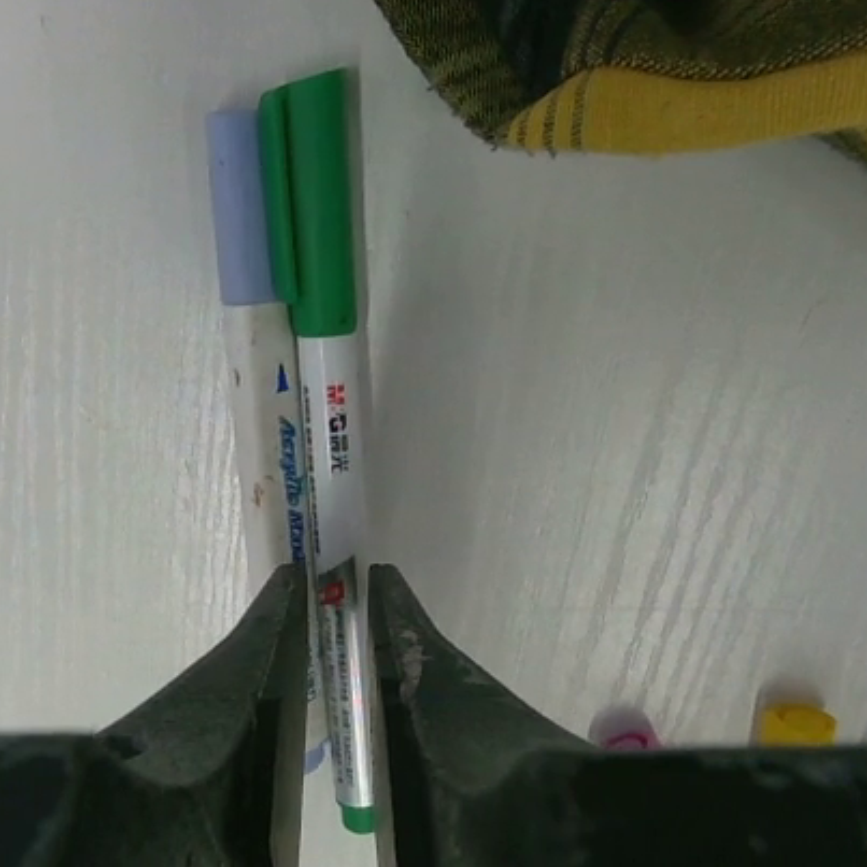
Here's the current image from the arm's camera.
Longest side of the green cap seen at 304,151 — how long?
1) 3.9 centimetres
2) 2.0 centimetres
1) 3.9 centimetres
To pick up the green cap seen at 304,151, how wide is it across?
1.3 centimetres.
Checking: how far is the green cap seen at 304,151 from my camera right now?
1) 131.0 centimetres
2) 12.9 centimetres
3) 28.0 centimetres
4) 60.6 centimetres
2) 12.9 centimetres
